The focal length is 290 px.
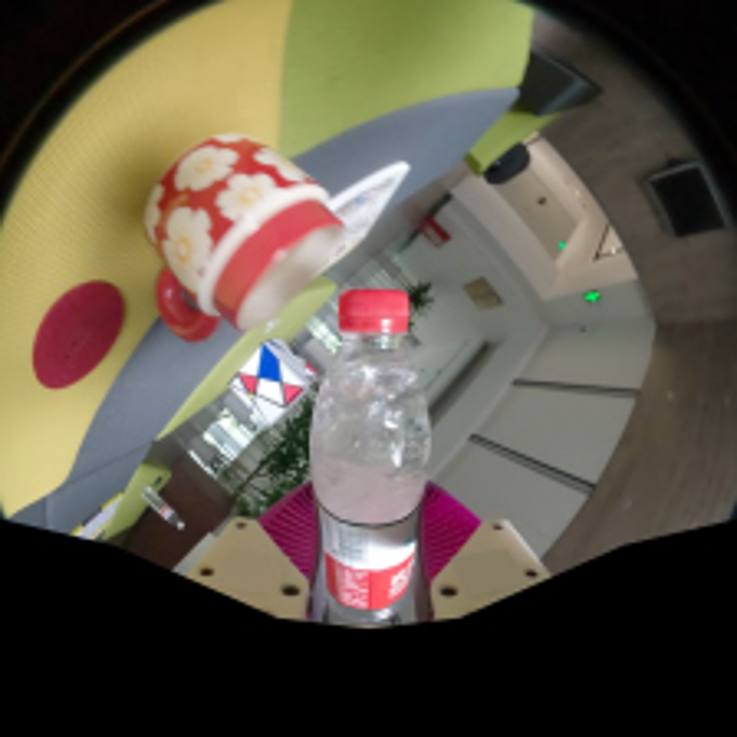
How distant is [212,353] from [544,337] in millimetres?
5376

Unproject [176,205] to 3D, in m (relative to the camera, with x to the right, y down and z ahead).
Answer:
(-0.090, -0.076, 0.094)

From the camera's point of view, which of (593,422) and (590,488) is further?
(593,422)

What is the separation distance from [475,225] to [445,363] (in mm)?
3891

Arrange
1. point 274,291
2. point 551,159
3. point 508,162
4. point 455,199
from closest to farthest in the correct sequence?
point 274,291
point 508,162
point 455,199
point 551,159

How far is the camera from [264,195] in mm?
100

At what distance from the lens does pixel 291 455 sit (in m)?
3.75

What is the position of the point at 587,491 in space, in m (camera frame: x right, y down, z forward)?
(2.101, 1.198, 1.941)

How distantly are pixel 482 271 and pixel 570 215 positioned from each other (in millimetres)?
4326

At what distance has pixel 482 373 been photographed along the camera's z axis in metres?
5.32

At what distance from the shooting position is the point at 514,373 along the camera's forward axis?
4470 mm

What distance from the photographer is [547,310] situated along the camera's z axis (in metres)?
4.36

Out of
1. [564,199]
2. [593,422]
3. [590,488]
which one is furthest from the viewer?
[564,199]

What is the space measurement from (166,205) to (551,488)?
332.9cm

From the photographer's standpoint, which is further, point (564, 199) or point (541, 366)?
point (564, 199)

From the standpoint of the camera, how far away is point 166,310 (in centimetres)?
15.5

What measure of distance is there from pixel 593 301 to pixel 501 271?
5.950ft

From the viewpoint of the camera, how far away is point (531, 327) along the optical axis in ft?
16.20

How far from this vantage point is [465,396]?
5.19m

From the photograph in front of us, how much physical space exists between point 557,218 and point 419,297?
459.9cm

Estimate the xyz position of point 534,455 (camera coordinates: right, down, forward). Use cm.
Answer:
(198.9, 105.8, 292.5)

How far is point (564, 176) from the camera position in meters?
4.82
